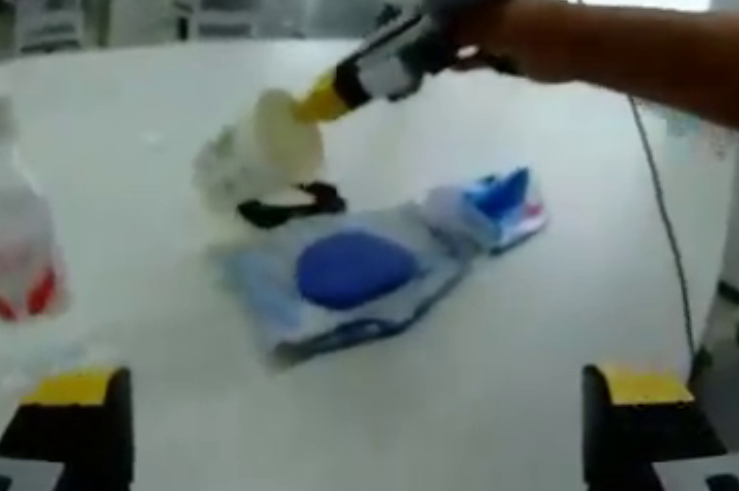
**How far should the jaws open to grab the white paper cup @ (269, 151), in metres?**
0.059 m, roughly.

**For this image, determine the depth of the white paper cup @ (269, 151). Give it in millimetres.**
It's about 285 mm away.

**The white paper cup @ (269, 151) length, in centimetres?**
About 9.5 cm.

